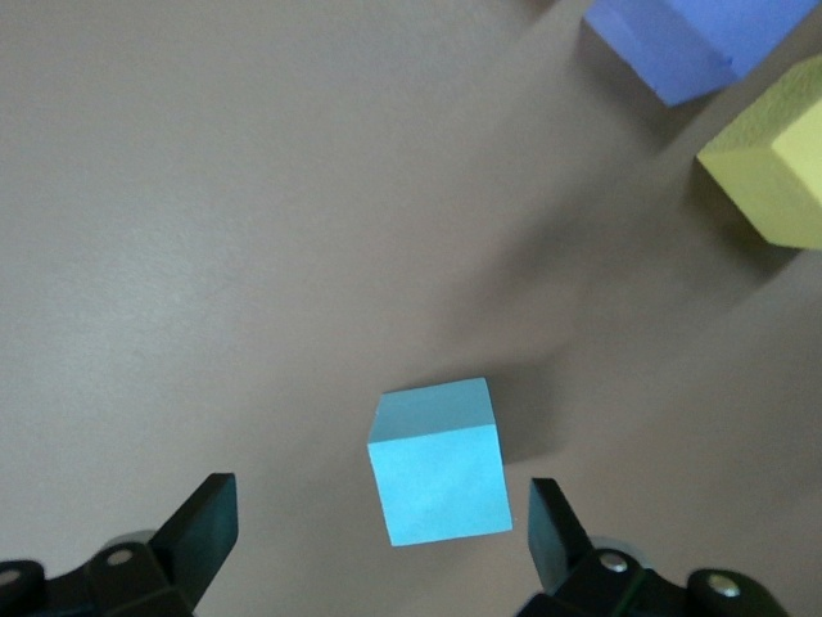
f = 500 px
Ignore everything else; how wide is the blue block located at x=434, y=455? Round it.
6 cm
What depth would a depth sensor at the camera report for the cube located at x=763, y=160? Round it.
21 cm
